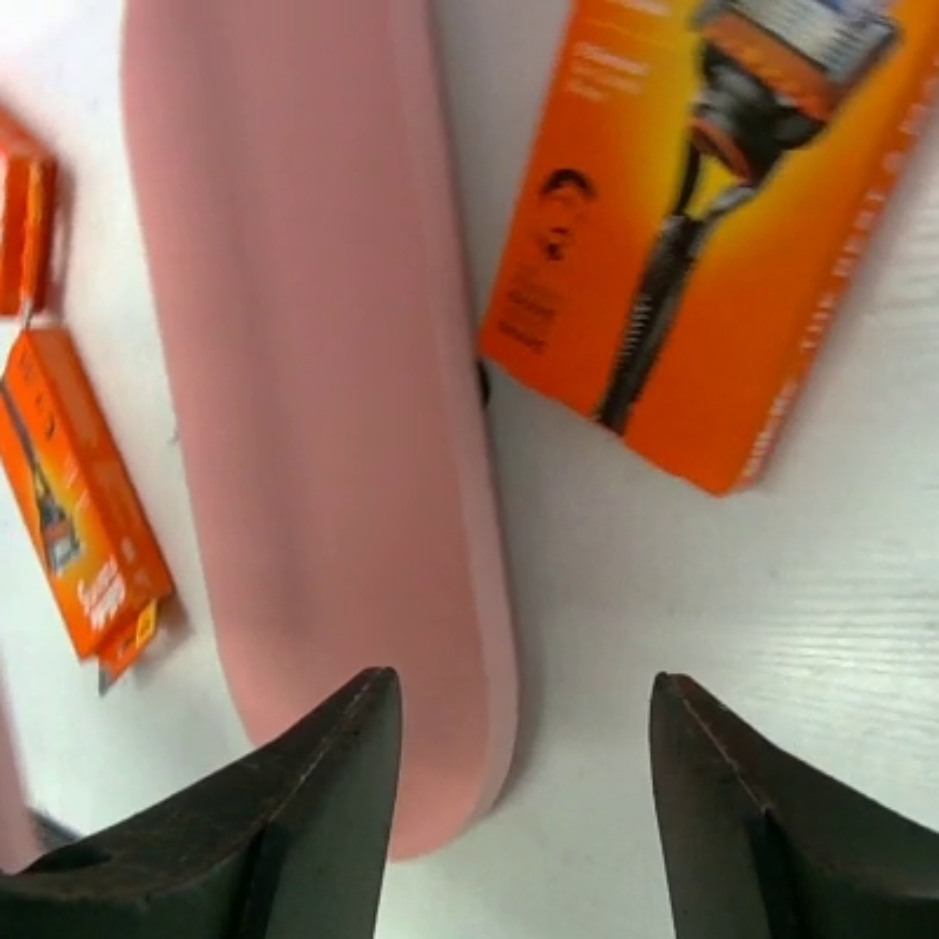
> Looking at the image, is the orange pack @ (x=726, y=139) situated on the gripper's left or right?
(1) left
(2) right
2
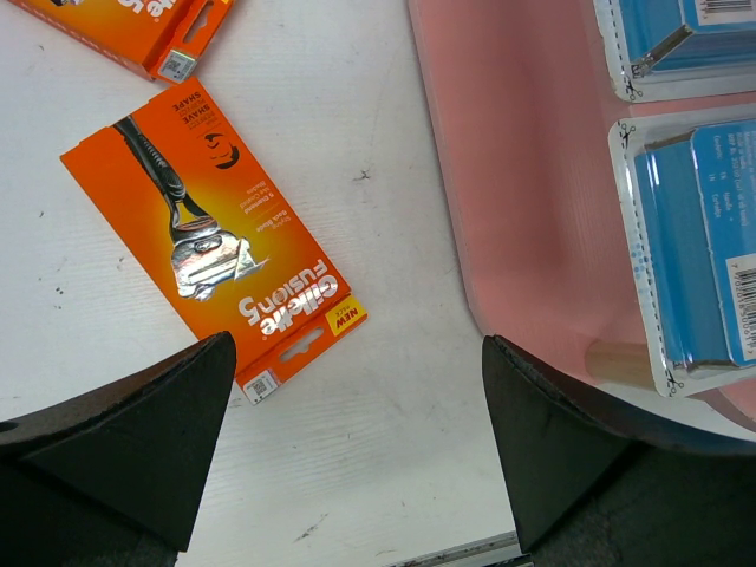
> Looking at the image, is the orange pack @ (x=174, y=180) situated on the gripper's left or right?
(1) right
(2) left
2
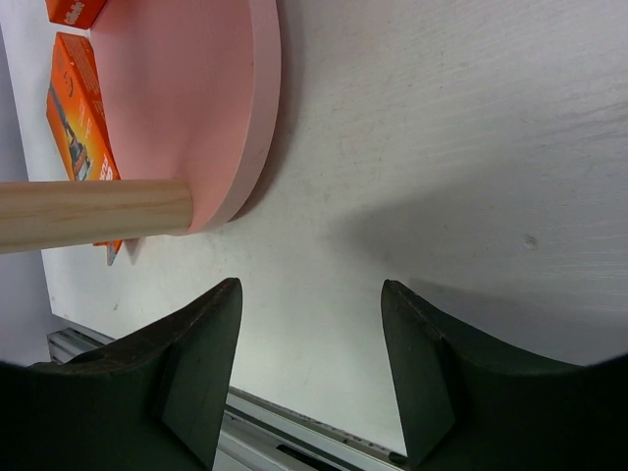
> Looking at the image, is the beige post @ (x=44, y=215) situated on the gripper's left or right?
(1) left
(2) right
1
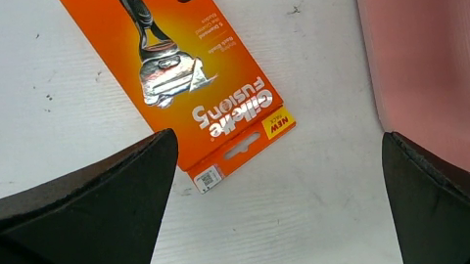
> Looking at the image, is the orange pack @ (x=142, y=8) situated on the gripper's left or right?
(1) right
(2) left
2
